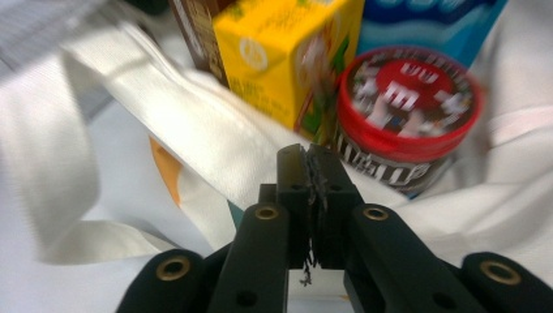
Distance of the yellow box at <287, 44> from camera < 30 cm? yes
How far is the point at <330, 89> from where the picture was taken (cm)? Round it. 16 cm
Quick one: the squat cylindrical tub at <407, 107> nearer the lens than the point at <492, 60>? yes
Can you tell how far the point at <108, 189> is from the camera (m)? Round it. 0.21 m
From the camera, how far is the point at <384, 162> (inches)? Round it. 5 in
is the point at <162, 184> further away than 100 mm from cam yes
